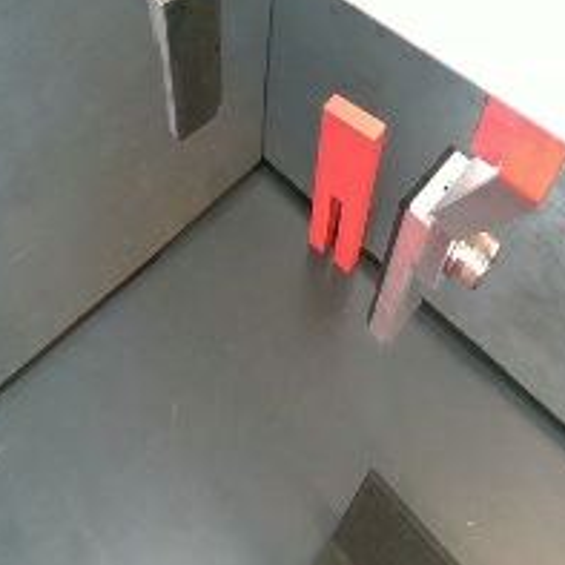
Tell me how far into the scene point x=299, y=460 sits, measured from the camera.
290 mm.
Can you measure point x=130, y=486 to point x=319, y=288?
176 mm.
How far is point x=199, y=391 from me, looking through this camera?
309 mm.
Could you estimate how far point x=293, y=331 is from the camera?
336 mm.
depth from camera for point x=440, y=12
75 mm.
